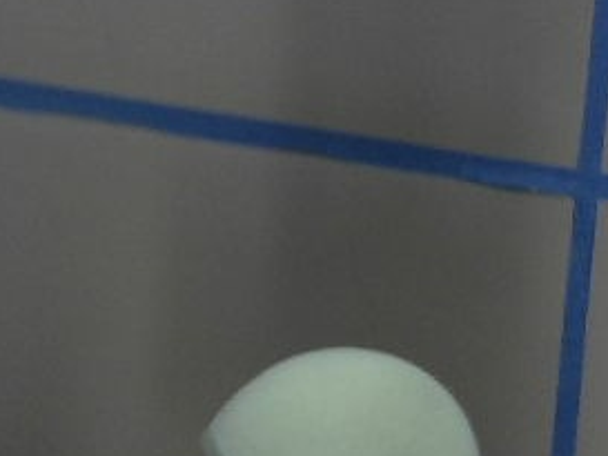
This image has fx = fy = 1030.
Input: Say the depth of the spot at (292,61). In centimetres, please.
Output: 34.5 centimetres
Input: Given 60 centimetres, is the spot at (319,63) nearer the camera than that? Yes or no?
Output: Yes
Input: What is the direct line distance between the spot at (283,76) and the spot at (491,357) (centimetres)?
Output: 12.1 centimetres
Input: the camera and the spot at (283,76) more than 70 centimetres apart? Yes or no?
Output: No
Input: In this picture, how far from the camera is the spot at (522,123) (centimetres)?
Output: 37.0 centimetres
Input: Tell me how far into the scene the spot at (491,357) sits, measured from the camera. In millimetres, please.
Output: 360 millimetres
